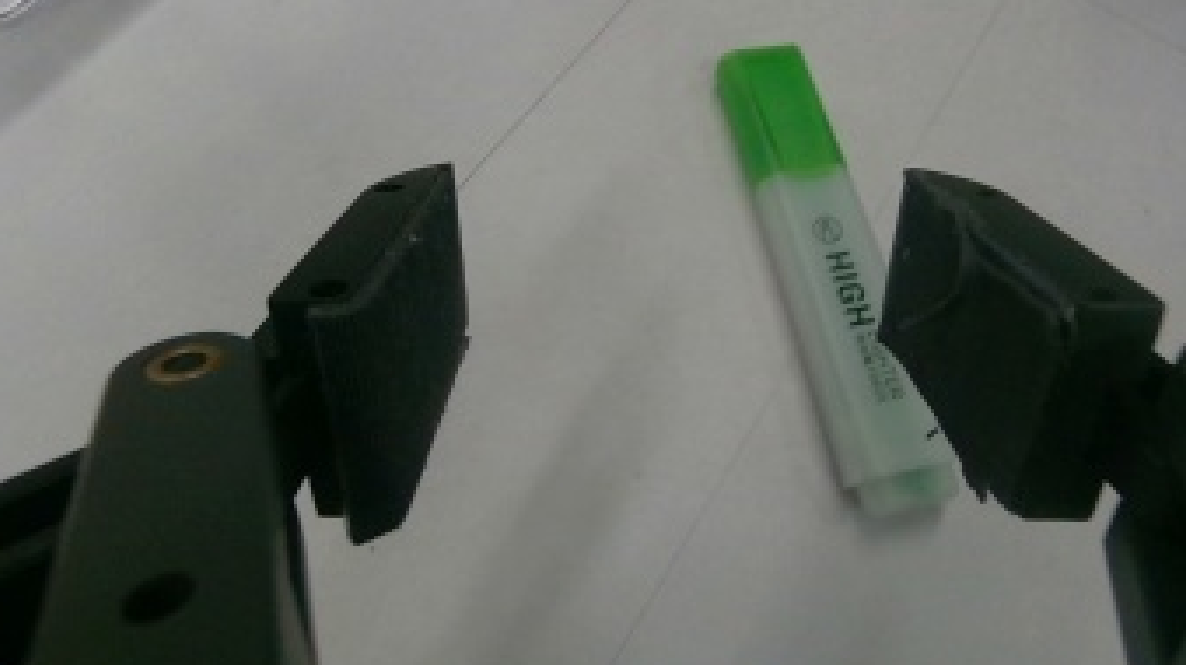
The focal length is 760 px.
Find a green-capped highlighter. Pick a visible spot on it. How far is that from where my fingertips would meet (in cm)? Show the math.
Where the fingertips would meet: at (660, 261), depth ≈ 10.8 cm
Green-capped highlighter: at (890, 453), depth ≈ 16.0 cm
Ahead = object depth - fingertip depth = 16.0 - 10.8 = 5.2 cm
Right of the fingertips ≈ 5.1 cm
Down from the fingertips ≈ 3.8 cm
Distance = sqrt(ahead^2 + right^2 + down^2) = sqrt(5.2^2 + 5.1^2 + 3.8^2) = 8.2 cm
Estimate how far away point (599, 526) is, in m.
0.162
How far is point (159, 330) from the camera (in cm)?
17.2
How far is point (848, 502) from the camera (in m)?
0.171
